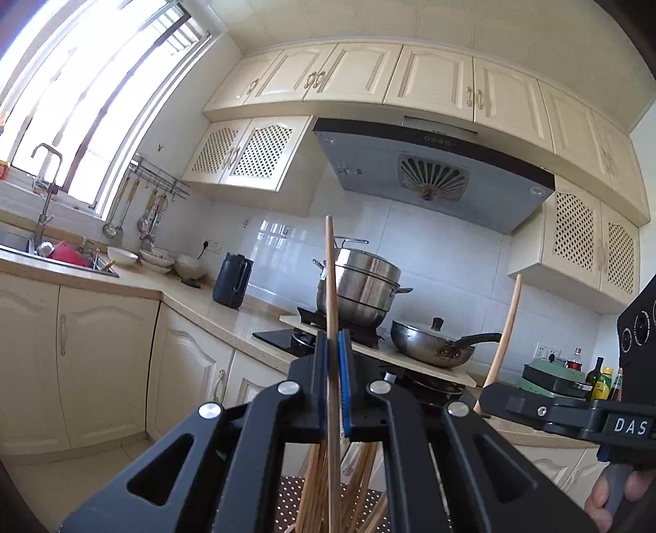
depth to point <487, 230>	105.7 centimetres
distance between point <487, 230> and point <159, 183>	177.6 centimetres
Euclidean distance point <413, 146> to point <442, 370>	72.0 centimetres
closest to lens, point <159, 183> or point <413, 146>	point <413, 146>
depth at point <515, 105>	67.5 centimetres
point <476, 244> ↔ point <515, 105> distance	71.0 centimetres
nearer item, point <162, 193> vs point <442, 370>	point <442, 370>
